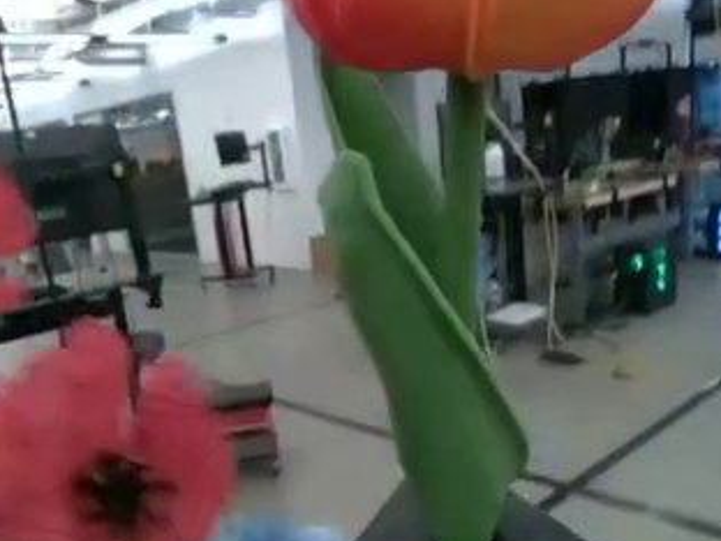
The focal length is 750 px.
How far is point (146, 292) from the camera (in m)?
2.546
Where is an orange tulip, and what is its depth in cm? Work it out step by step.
Location: (472, 10)
Edge pixels: (294, 10), (645, 10)
Span in the image = 645 - 294 = 351 px
True span: about 3.7 cm
Distance = focal length * true span / span in the image = 750 * 3.7 / 351 = 7.9 cm
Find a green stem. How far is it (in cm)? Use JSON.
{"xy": [456, 255], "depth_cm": 9.2}
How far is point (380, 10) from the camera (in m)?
0.076
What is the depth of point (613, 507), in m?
2.645
